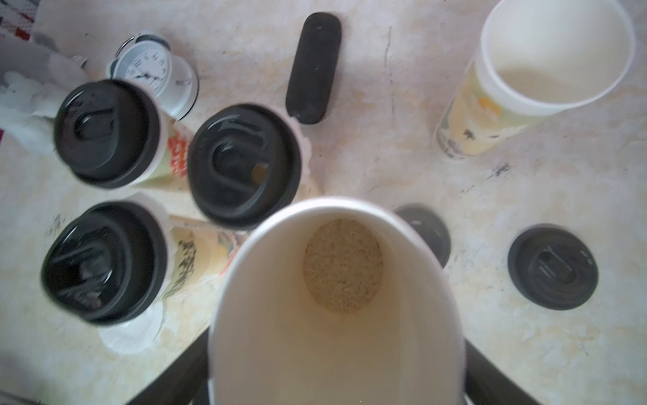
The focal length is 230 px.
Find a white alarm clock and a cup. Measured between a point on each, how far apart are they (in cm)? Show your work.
White alarm clock: pixel (145, 62), depth ≈ 37.0 cm
Cup: pixel (120, 142), depth ≈ 17.9 cm
Offset across the image ≈ 21.3 cm
Depth offset = 37.0 - 17.9 = 19.1 cm
Straight-line distance = sqrt(offset across the image^2 + depth offset^2) = sqrt(21.3^2 + 19.1^2) = 28.6 cm
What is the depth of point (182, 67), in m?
0.37
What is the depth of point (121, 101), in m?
0.18
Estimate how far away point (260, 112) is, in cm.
16.4
